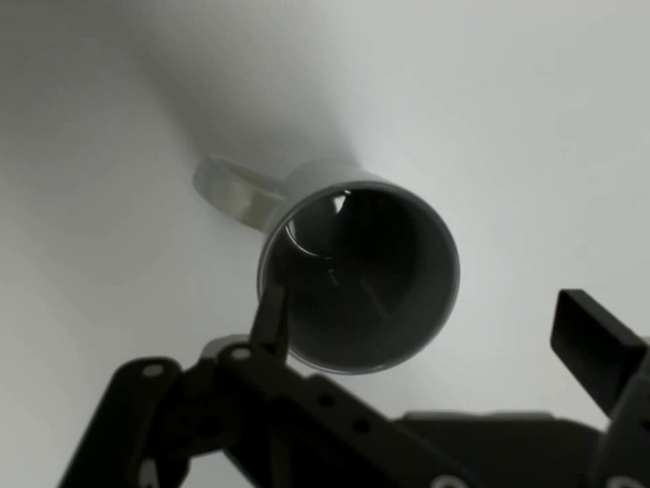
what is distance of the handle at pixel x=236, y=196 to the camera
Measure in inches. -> 8.2 inches, roughly.
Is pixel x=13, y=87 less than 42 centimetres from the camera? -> Yes
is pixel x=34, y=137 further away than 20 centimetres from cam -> Yes
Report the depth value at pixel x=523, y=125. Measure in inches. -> Approximately 12.5 inches.
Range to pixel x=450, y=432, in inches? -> Roughly 3.7 inches.
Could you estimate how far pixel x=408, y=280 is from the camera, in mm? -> That's 253 millimetres.
